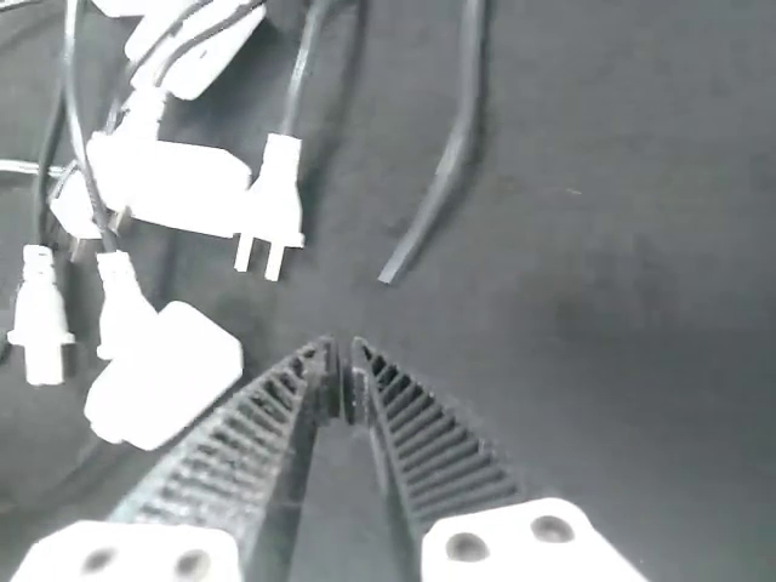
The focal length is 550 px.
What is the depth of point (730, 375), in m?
0.177
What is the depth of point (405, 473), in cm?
9.0
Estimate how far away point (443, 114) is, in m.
0.206
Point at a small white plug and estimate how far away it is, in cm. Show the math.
Pixel: (41, 332)
Edges: (31, 384), (54, 263)
Size in the image = sqrt((54 - 31)^2 + (384 - 263)^2) = 123 px
Physical size ≈ 4.7 cm
Depth = focal length * physical size / size in the image = 550 * 4.7 / 123 = 21.0 cm
